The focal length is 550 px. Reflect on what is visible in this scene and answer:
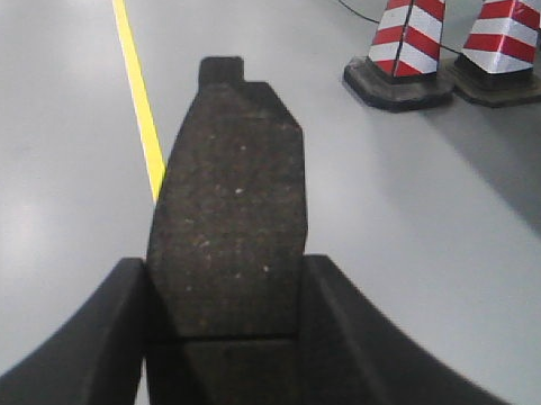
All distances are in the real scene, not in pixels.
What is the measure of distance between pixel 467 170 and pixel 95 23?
70.29 inches

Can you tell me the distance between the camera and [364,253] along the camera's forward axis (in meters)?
1.524

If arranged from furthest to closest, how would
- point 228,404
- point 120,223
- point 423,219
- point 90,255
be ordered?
point 423,219
point 120,223
point 90,255
point 228,404

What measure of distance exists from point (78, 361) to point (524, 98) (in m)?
2.337

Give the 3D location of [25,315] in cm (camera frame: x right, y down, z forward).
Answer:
(-57.1, 26.3, 128.3)

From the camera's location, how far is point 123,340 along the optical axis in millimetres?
101

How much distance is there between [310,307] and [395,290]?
1.366 m

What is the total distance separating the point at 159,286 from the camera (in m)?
0.122

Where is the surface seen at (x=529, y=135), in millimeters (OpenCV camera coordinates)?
(899, -238, 2017)

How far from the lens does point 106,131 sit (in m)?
1.865

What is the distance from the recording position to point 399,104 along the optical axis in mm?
2056

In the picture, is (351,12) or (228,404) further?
(351,12)

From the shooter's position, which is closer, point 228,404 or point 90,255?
point 228,404

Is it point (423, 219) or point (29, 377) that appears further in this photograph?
point (423, 219)

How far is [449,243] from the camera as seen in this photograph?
1.578 metres

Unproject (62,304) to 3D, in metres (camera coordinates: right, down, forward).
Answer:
(-0.495, 0.242, 1.314)

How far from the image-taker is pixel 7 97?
1.986m

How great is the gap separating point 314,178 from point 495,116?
0.808 m

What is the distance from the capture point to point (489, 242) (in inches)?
62.78

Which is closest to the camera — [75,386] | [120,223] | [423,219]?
[75,386]

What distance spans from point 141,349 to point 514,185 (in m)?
1.852

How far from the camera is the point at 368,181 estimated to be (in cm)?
175.7

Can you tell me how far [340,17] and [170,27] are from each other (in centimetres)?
85.5
